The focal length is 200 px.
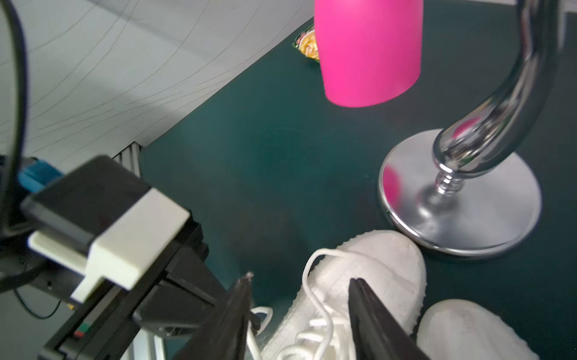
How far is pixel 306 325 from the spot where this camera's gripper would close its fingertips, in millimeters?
115

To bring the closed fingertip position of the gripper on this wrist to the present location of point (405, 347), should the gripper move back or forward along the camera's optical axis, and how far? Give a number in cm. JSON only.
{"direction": "back", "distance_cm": 3.6}

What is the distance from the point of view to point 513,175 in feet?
0.698

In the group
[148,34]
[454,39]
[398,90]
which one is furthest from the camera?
[148,34]

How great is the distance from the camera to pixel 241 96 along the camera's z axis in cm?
49.0

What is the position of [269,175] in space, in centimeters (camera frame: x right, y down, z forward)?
(-3.9, -0.3, 34.0)

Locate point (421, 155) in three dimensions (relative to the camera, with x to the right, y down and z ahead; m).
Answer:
(0.161, -0.025, 0.252)

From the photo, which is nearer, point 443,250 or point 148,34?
point 443,250

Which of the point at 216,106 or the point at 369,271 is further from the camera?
the point at 216,106

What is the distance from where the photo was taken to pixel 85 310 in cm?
11.6

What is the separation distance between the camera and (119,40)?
1.369ft

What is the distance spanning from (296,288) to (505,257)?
0.214 meters

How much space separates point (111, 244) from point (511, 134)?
0.794ft

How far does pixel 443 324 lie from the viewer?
0.164m

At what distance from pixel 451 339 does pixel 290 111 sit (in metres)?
0.370

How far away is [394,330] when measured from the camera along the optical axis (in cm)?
6.5

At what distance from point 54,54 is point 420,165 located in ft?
2.169

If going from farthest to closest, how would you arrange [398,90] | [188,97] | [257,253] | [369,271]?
1. [188,97]
2. [257,253]
3. [369,271]
4. [398,90]

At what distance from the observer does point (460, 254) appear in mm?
198

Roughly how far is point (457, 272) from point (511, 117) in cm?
14.4

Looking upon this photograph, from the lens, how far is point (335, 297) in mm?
192

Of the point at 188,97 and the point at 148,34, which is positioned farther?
the point at 188,97

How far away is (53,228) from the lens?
0.082m

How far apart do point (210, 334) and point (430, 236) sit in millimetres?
221

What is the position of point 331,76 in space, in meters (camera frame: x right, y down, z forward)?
(0.035, -0.084, 0.181)

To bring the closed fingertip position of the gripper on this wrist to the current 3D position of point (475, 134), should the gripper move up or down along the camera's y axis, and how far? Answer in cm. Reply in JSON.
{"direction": "up", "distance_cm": 8.1}

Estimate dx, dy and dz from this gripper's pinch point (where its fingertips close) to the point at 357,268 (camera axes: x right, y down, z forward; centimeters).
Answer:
(6.4, 3.6, 10.8)
